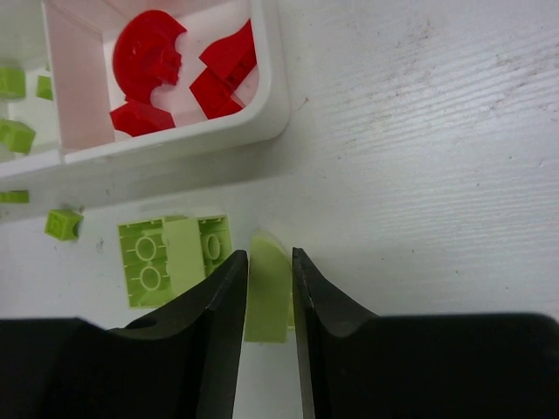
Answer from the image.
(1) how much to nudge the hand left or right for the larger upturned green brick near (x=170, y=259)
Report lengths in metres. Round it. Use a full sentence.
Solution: The side-to-side move that centers the gripper on the larger upturned green brick near (x=170, y=259) is 0.05 metres to the left.
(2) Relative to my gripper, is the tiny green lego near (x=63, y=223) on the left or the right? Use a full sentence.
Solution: Measured against the claw, the tiny green lego near (x=63, y=223) lies left.
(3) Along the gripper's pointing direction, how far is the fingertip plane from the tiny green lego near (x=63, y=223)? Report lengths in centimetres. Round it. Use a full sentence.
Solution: Moving straight along its axis, the tool tip reaches the level of the tiny green lego near (x=63, y=223) after 5 centimetres.
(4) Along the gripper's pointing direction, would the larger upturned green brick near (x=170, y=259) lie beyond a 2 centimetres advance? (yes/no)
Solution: no
